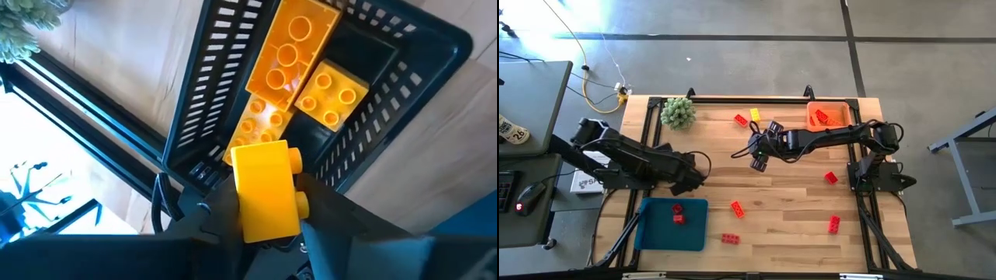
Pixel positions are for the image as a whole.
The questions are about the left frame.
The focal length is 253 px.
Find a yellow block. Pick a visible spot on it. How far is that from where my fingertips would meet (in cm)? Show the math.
Where the fingertips would meet: at (273, 186), depth ≈ 11.0 cm
Yellow block: at (265, 190), depth ≈ 8.5 cm
Ahead = object depth − fingertip depth = 8.5 − 11.0 = -2.5 cm
Right of the fingertips ≈ -0.5 cm
Down from the fingertips ≈ -0.3 cm
Straight-line distance = √(ahead² + right² + down²) = √((-2.5)² + (-0.5)² + (-0.3)²) = 2.6 cm
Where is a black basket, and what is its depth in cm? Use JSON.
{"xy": [389, 101], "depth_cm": 12.6}
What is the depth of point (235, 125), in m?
0.21
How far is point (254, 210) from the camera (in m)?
0.08
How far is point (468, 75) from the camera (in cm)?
13.7
